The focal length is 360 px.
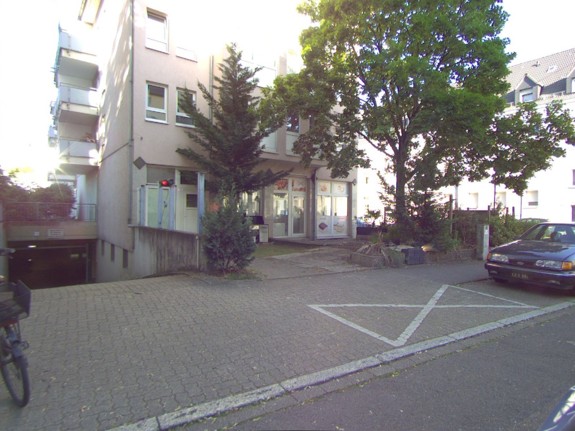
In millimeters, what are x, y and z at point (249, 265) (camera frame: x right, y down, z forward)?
(-971, 1241, 9139)

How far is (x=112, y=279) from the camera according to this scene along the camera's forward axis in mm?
16959

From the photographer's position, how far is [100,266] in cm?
1961

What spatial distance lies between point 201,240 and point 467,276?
6134 mm

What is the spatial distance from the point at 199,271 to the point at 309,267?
8.73ft

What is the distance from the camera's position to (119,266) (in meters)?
15.5

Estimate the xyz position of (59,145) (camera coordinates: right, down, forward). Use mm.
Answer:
(-11810, -3499, 18741)

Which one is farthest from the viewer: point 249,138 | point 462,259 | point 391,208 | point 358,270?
point 249,138

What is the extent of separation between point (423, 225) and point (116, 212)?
1271 cm

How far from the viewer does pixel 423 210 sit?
419 inches

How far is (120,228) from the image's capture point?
1524cm

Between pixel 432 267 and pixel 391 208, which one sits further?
pixel 391 208

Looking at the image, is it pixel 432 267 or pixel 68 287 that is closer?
pixel 432 267

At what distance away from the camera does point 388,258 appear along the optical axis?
369 inches

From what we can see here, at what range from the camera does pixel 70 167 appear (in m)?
21.0

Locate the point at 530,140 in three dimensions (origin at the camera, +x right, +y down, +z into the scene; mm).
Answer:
(7933, -2350, 11457)

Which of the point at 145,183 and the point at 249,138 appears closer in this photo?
the point at 249,138

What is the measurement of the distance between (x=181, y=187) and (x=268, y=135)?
439 cm

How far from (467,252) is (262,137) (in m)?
9.28

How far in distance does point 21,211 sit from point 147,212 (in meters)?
9.93

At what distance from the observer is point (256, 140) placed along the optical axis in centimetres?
1381

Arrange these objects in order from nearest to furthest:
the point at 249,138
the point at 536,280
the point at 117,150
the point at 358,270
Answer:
the point at 536,280, the point at 358,270, the point at 249,138, the point at 117,150

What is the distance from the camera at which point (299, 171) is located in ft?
59.0
